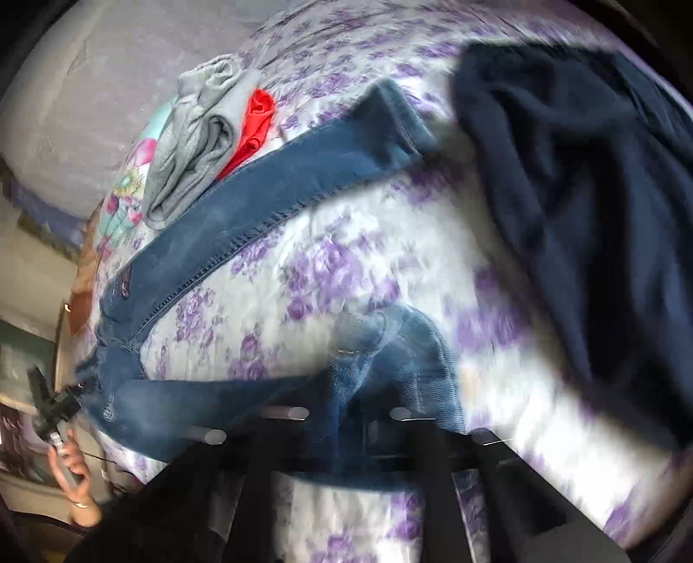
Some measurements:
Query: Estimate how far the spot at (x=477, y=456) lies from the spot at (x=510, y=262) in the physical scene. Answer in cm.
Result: 10 cm
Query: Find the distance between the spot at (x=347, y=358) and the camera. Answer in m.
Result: 0.13 m
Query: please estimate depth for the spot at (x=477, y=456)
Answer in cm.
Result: 7 cm
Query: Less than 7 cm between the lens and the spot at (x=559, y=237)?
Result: no
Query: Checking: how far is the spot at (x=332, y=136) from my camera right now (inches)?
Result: 8 in
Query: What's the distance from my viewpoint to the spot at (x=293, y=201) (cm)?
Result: 21 cm
